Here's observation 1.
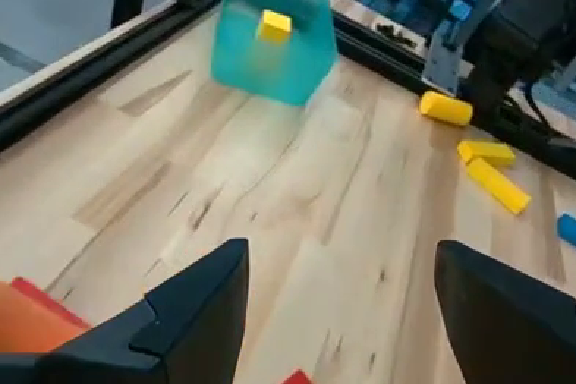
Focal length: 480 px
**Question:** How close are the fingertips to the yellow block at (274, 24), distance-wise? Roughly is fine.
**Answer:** My estimate: 42 cm.

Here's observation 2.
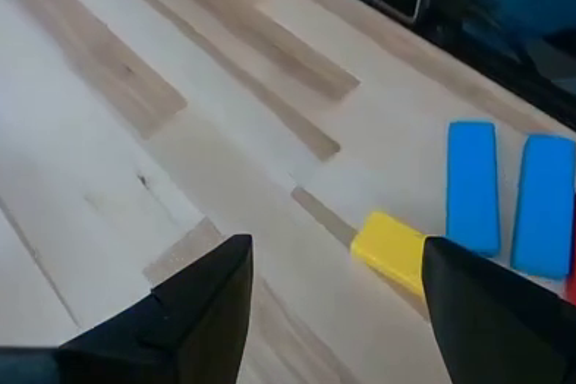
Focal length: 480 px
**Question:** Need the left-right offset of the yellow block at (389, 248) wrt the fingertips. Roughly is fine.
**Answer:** Roughly 4 cm right.

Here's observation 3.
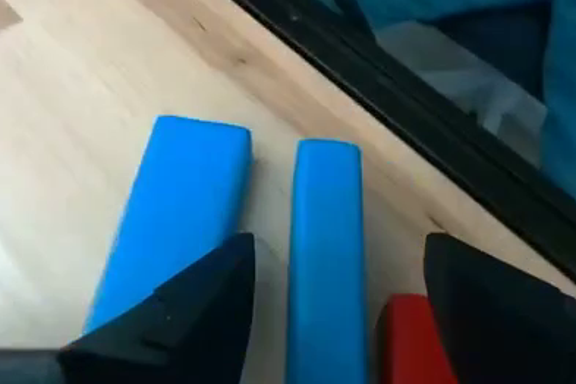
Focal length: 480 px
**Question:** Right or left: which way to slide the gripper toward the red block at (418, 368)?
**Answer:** Looks like right.

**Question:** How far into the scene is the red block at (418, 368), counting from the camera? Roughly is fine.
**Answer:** It's about 9 cm away.

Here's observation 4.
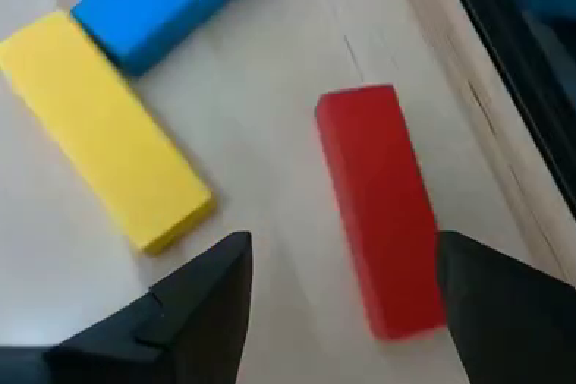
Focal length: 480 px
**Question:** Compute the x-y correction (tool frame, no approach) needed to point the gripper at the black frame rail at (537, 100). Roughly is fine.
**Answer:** Needs 8 cm right and 2 cm up to point at the black frame rail at (537, 100).

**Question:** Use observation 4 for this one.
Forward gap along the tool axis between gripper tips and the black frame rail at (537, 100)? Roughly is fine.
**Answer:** Roughly 8 cm ahead of the tips.

